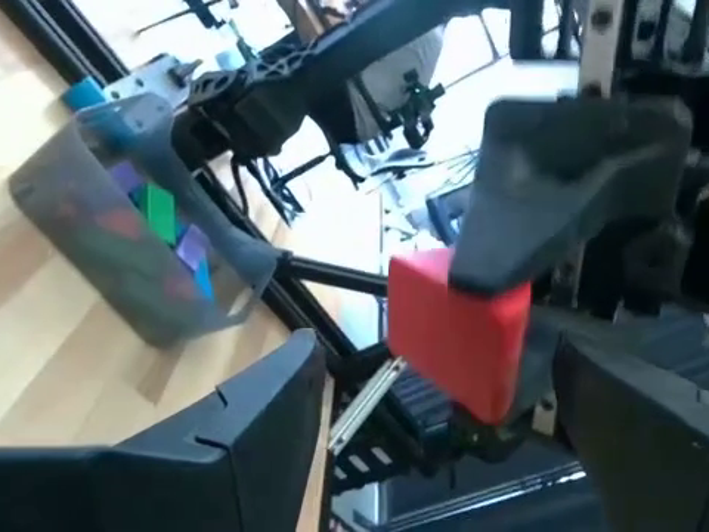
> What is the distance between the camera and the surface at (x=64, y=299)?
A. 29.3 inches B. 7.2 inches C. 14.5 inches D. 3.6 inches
C. 14.5 inches
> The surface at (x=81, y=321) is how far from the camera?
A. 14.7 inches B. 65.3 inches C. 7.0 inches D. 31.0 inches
A. 14.7 inches
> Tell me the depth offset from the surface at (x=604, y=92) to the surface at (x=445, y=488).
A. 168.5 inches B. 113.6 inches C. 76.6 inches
C. 76.6 inches
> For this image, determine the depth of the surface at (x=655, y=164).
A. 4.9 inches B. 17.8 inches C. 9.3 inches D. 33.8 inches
A. 4.9 inches
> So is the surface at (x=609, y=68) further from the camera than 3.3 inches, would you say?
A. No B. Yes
B. Yes
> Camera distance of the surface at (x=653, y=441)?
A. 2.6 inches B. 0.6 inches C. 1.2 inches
A. 2.6 inches
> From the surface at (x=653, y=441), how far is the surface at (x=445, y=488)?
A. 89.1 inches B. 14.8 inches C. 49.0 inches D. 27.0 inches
A. 89.1 inches
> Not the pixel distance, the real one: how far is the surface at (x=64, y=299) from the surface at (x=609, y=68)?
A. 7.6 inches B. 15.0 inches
B. 15.0 inches
